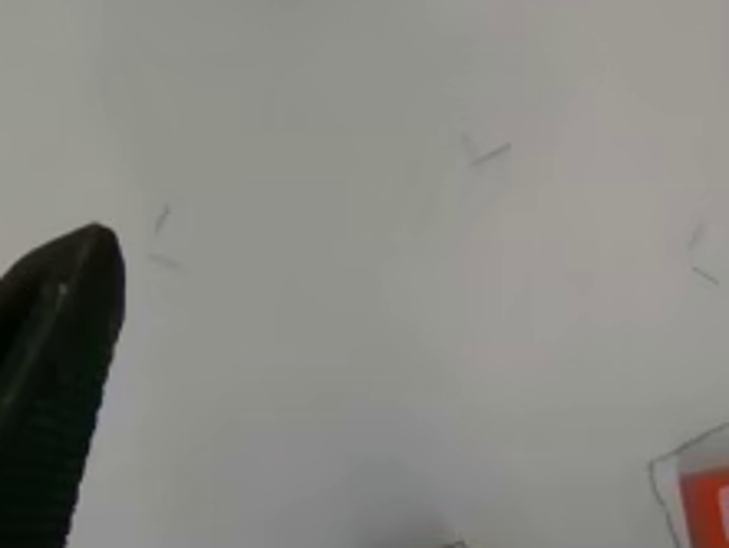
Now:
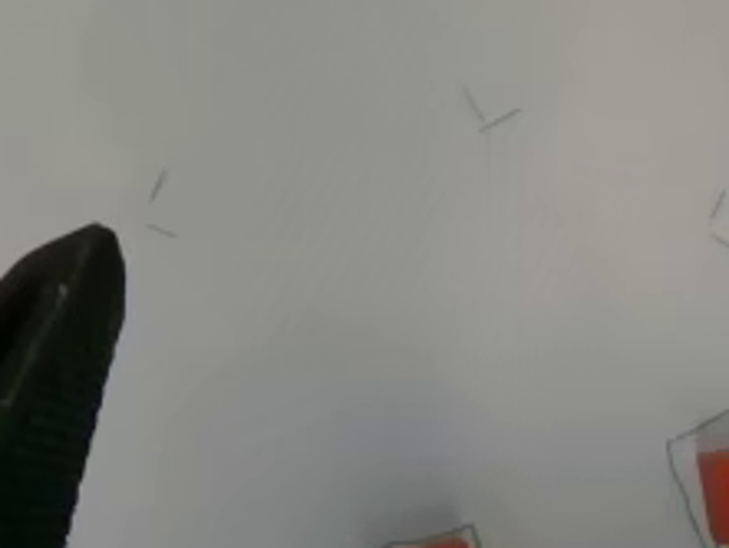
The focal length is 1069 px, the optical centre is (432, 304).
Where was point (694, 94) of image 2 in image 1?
[672, 132]
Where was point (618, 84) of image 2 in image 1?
[600, 122]
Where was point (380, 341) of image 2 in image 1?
[375, 365]
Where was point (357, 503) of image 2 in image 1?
[352, 520]
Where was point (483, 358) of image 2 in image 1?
[472, 381]
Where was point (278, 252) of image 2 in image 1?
[278, 281]
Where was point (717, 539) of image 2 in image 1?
out of view
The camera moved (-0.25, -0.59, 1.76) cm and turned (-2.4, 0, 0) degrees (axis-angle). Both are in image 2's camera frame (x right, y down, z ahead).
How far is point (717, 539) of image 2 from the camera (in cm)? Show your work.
In image 1: out of view, so can't triangulate
Estimated depth ≈ 34.5 cm
